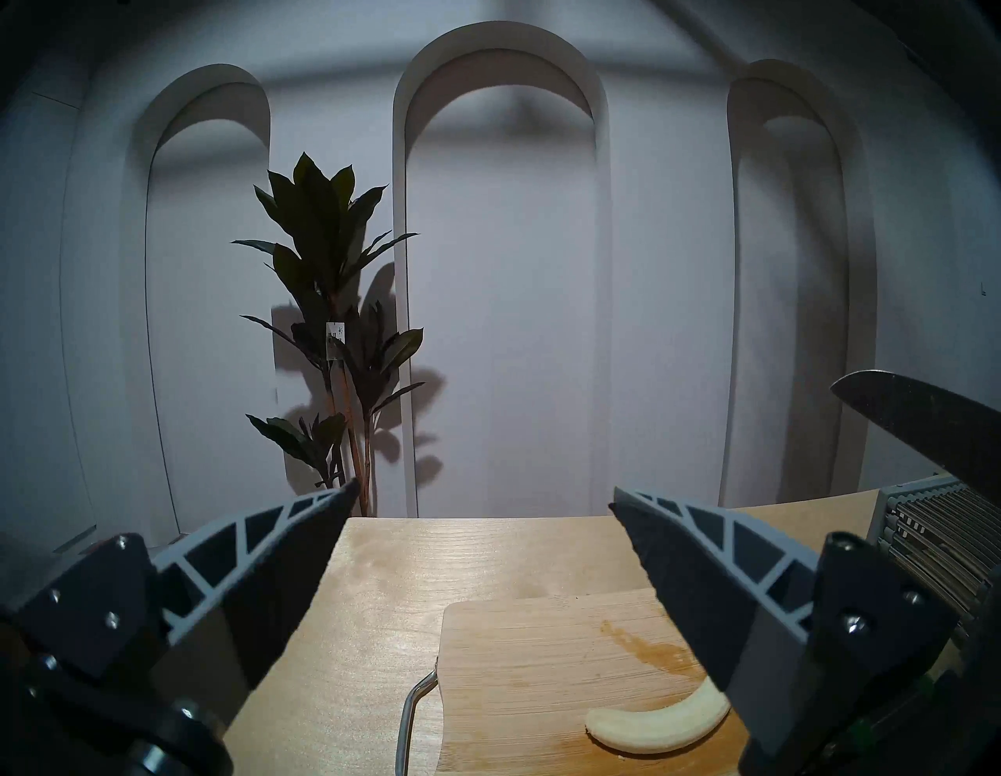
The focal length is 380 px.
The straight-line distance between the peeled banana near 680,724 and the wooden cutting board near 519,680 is 4.5 inches.
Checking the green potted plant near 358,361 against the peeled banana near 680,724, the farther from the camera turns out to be the green potted plant.
